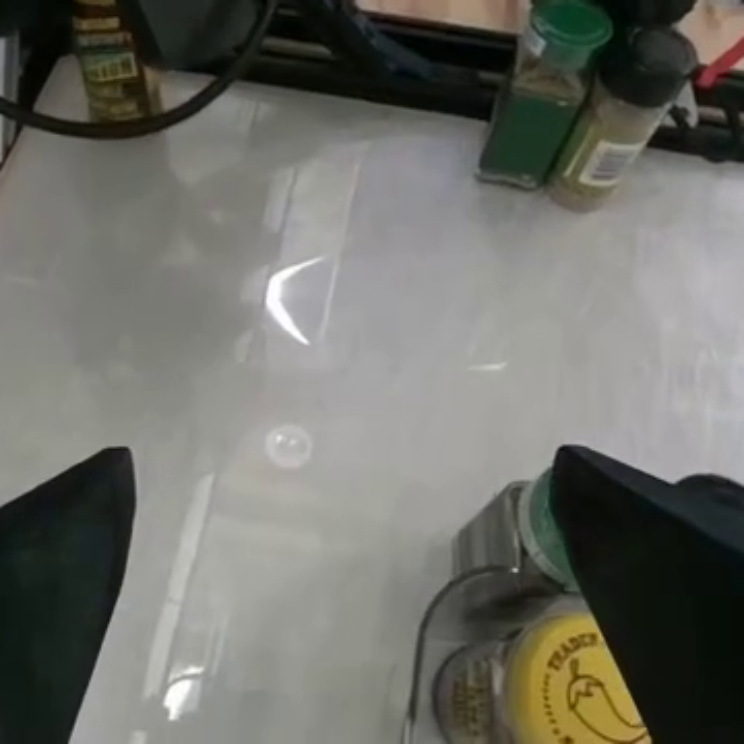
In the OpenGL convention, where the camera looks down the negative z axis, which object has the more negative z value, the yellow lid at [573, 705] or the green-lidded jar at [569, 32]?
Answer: The green-lidded jar.
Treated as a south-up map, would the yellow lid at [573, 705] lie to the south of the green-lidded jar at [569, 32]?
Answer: No.
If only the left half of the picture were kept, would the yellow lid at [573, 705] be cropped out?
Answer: Yes.
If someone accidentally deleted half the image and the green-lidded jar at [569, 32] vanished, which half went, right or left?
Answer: Right.
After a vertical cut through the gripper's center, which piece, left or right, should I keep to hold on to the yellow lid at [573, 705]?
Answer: Right.
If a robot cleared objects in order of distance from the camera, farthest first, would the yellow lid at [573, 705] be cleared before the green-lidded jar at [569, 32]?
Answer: No.
